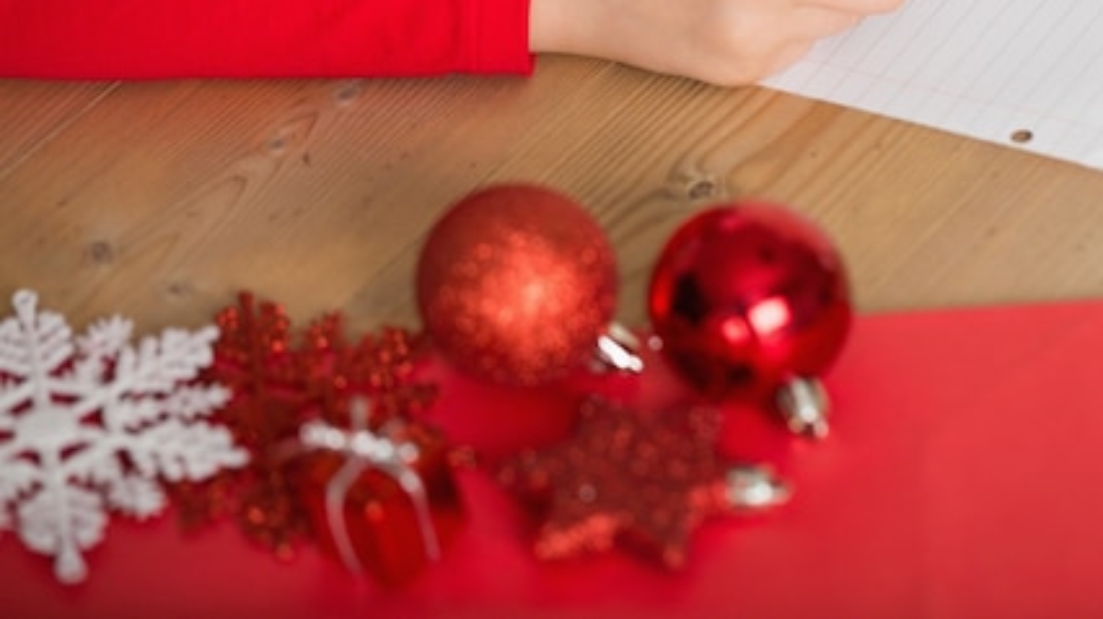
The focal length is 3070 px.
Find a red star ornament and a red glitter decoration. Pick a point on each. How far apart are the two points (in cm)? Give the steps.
Red star ornament: at (633, 483), depth: about 64.7 cm
Red glitter decoration: at (291, 402), depth: about 68.5 cm
Gap in the image plane: about 7.9 cm
Depth gap = 68.5 - 64.7 = 3.8 cm
Total distance = sqrt(gap in the image plane^2 + depth gap^2) = sqrt(7.9^2 + 3.8^2) = 8.8 cm
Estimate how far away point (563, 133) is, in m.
0.752
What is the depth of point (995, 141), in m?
0.731
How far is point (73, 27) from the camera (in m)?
0.778
